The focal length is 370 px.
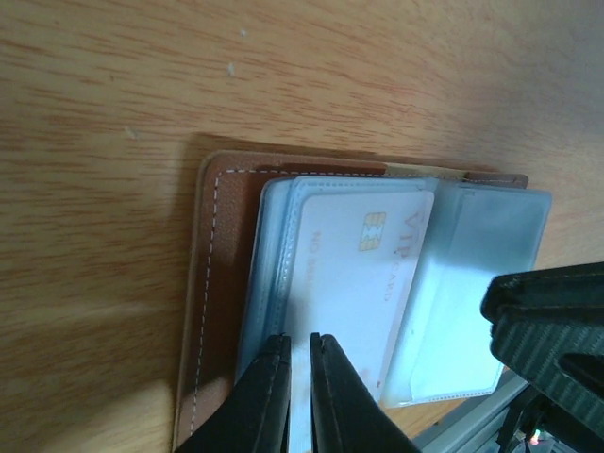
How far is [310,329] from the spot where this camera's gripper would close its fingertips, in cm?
0.7

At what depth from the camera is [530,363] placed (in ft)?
0.32

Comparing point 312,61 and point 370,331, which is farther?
point 370,331

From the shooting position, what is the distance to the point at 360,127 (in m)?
0.10

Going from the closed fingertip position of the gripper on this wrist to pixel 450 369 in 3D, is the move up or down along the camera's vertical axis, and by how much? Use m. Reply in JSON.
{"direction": "down", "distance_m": 0.025}

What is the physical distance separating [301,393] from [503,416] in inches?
12.65

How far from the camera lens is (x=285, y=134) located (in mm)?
87

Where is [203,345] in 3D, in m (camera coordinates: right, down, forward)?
(-0.023, 0.029, 0.088)

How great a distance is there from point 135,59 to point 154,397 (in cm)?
7.6

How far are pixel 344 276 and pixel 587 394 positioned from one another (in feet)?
0.22

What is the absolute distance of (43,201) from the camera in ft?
0.20

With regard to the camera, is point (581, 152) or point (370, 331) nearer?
point (370, 331)

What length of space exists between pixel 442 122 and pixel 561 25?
0.09 metres

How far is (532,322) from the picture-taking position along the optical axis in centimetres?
9.4

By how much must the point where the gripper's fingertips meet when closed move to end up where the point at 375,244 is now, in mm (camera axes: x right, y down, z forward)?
(21, -28, 9)

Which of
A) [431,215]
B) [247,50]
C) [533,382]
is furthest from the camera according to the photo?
[431,215]

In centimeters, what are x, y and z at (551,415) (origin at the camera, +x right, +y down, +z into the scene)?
(26.1, 19.8, 37.8)

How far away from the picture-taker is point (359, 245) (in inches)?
3.92

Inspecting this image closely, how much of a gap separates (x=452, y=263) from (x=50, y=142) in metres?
0.12

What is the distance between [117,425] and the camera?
3.37 inches

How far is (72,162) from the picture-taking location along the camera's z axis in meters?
0.06

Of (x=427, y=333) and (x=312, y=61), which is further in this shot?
(x=427, y=333)

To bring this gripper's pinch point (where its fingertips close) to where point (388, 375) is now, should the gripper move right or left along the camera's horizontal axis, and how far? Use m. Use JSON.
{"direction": "right", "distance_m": 0.033}

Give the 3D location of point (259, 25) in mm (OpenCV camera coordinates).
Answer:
(-8, -40, 75)

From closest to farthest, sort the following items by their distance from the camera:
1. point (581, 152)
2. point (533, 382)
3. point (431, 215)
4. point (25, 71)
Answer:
point (25, 71)
point (533, 382)
point (431, 215)
point (581, 152)

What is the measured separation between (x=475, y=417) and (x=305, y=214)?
295 millimetres

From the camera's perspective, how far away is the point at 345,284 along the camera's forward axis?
0.10m
